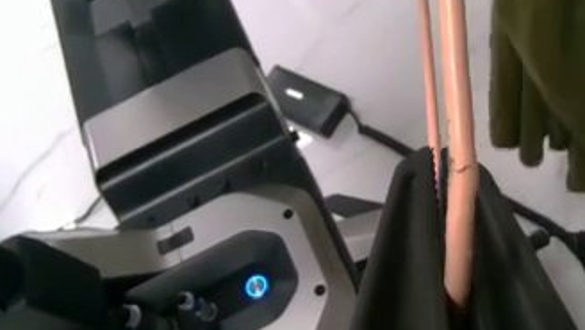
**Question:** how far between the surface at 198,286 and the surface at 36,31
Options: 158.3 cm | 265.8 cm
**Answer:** 158.3 cm

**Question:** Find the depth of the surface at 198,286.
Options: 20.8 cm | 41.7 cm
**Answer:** 41.7 cm

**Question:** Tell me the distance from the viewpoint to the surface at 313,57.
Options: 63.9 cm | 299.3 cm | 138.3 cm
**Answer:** 138.3 cm

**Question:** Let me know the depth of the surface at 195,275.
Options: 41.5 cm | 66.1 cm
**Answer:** 41.5 cm

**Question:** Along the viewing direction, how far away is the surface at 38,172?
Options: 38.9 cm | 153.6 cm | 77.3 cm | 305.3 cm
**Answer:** 153.6 cm

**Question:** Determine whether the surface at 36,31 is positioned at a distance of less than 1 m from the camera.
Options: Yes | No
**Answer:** No

